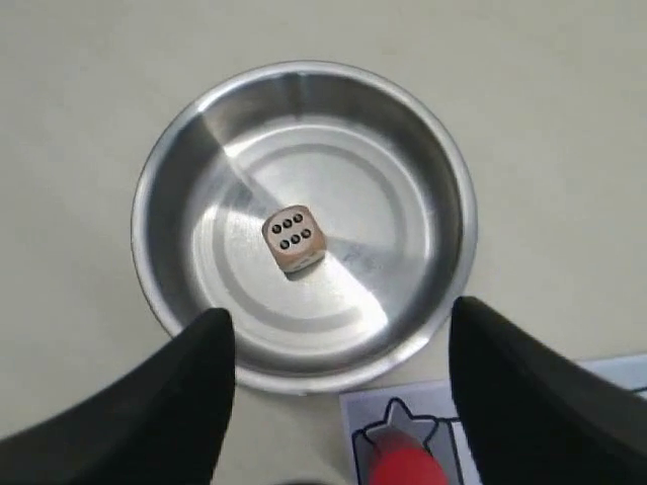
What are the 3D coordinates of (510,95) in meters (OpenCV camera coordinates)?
(0.120, -0.094, 0.319)

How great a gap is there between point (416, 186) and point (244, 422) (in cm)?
16.5

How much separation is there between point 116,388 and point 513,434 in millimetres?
66

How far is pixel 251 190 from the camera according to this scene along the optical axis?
305 mm

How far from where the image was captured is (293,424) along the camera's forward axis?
0.274 m

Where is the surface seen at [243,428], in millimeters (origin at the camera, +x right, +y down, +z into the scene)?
(-43, 100, 274)

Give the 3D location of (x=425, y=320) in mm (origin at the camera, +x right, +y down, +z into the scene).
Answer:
(50, 38, 244)

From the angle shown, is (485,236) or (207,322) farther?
(485,236)

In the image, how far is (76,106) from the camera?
326mm

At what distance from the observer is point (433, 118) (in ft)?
0.903

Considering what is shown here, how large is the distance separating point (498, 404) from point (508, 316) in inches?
8.01

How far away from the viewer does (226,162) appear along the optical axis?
307 mm

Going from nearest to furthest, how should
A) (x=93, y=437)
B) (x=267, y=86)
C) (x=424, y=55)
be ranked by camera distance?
(x=93, y=437) < (x=267, y=86) < (x=424, y=55)

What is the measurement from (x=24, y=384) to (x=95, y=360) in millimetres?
40

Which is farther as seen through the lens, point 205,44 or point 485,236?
point 205,44

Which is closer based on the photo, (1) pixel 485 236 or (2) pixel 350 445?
(2) pixel 350 445

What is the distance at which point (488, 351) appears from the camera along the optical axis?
9.5 cm

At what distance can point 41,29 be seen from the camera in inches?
13.52

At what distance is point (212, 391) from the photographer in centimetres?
10.2

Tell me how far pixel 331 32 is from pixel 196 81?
96 mm

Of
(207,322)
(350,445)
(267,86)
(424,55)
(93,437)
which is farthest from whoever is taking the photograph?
(424,55)

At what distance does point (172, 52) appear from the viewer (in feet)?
1.098

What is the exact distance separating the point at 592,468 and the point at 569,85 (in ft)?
1.032
